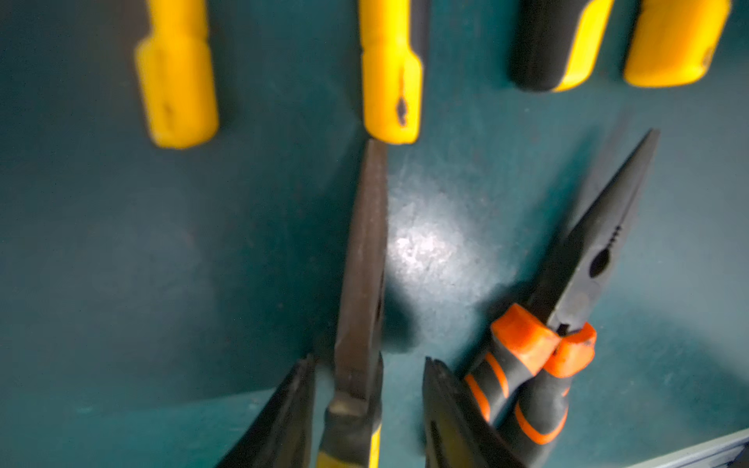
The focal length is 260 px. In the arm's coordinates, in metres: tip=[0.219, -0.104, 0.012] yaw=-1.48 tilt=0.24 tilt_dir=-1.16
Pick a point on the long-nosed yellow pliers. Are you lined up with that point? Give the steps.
Long-nosed yellow pliers: at (360, 263)
Where the gripper would land: (370, 374)
Offset right in the image: about -0.005 m
Offset up in the image: about 0.049 m
Image right, in the arm's axes = (cos(yaw), sin(yaw)) = (cos(-1.48), sin(-1.48)) = (0.091, -0.996)
Image up, in the arm's axes = (-sin(yaw), cos(yaw)) = (0.996, 0.091)
Move = offset right * image right + offset up * image up = -0.005 * (0.091, -0.996) + 0.049 * (0.996, 0.091) = (0.048, 0.009) m
Goal = tip + move = (0.219, -0.104) + (0.048, 0.009) = (0.267, -0.095) m
Length of the move = sqrt(0.048^2 + 0.009^2) = 0.049 m
Lined up (within 0.02 m)? 0.049 >= 0.02, so no
